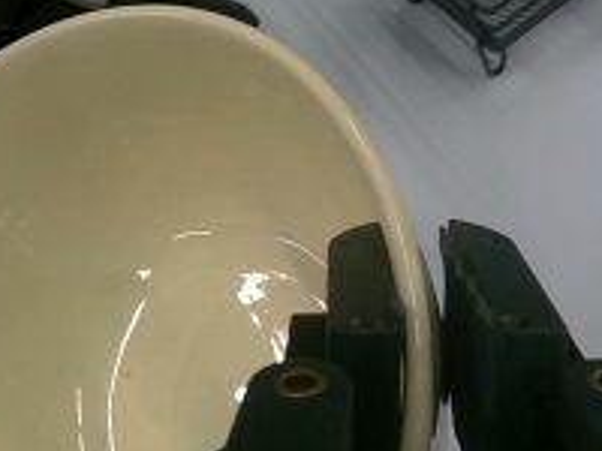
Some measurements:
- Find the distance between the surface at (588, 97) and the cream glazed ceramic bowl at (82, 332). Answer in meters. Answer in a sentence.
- I get 0.225 m.
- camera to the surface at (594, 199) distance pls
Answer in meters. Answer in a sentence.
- It's roughly 0.254 m from the lens.
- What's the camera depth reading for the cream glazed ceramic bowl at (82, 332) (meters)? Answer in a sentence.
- The depth is 0.161 m.
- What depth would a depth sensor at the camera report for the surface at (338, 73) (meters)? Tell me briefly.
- Roughly 0.325 m.
